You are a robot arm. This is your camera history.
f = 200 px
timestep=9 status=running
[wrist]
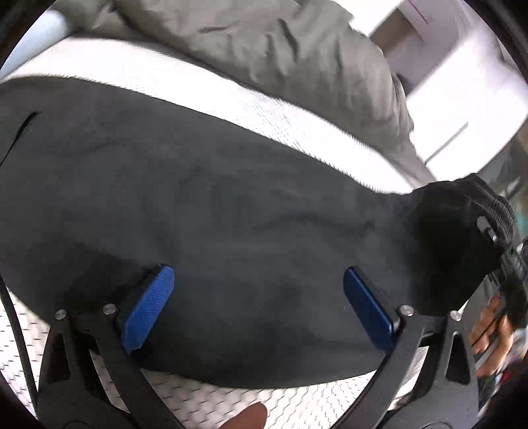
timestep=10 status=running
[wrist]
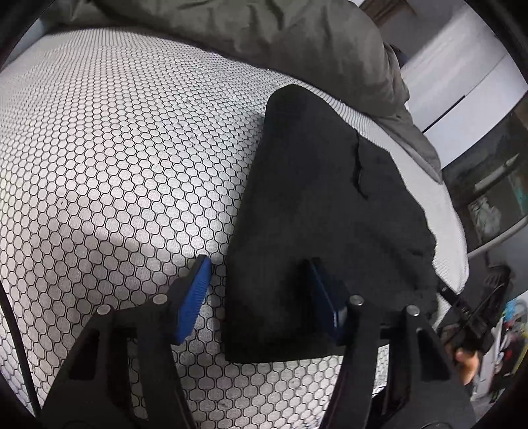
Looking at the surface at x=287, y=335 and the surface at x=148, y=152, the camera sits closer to the surface at x=287, y=335.
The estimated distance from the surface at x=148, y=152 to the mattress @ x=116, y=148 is 2.7 cm.
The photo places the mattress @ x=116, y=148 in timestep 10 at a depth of 11.6 cm.
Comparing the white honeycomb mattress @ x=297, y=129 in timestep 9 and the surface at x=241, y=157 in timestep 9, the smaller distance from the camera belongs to the surface at x=241, y=157 in timestep 9.
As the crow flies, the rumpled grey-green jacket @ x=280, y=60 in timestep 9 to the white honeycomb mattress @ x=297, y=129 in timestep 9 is 17.5 cm.
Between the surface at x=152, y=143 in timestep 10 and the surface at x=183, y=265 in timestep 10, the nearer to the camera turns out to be the surface at x=183, y=265 in timestep 10.
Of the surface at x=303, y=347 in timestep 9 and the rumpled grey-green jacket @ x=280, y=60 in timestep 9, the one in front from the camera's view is the surface at x=303, y=347 in timestep 9.
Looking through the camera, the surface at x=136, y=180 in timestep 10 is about 11.6 cm away.
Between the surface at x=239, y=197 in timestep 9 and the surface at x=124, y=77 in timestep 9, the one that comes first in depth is the surface at x=239, y=197 in timestep 9.
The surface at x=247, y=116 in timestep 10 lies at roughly 20.9 cm from the camera.
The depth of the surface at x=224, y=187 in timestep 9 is 18.9 cm.
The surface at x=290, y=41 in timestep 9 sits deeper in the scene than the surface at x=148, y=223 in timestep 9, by 21.7 cm.
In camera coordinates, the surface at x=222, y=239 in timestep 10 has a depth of 13.0 cm.
